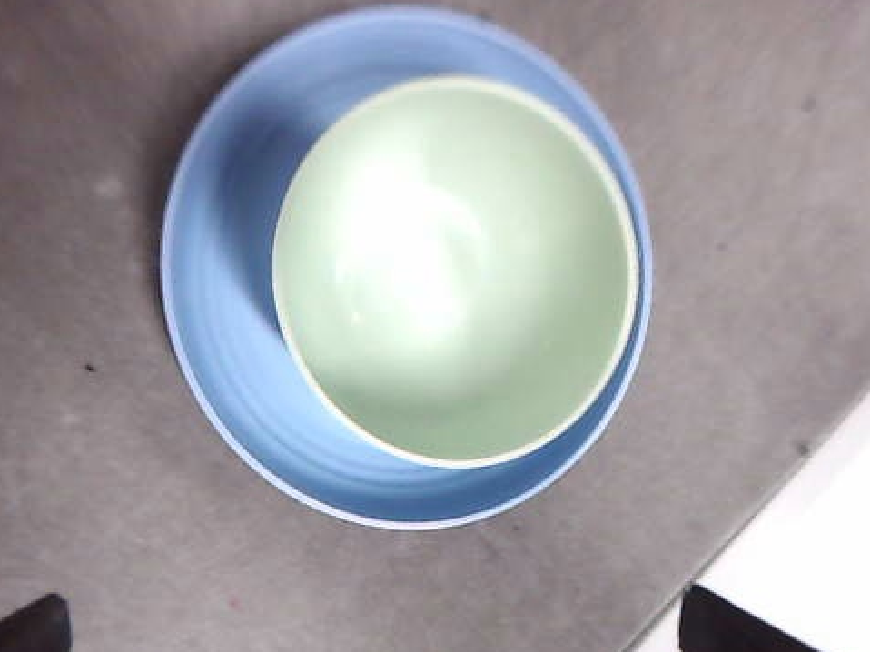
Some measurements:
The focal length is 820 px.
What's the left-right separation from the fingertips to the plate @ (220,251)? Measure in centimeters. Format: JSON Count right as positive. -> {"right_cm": -6.3}
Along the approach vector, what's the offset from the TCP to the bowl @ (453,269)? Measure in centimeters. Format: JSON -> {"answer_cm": 24.4}
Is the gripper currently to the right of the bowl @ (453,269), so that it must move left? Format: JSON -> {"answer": false}
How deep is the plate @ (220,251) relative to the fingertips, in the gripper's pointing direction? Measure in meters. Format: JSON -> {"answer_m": 0.219}
